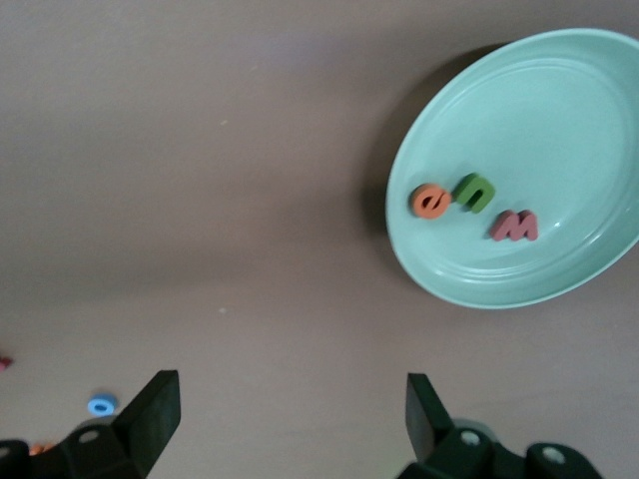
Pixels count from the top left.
> What's the depth to the green plate near <559, 111> in centimeters? Answer in a sentence.
The distance from the camera to the green plate near <559, 111> is 25.3 centimeters.
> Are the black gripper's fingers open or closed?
Open, with a wide gap
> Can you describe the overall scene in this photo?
A mint-green oval plate sits on a plain greyish-brown surface with a few small colourful letters on it. A few more small colourful pieces lie near the lower left, and two black gripper fingers reach in from the bottom edge.
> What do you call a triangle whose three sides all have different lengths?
A scalene triangle
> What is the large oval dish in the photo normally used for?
It is normally used for serving or holding food.
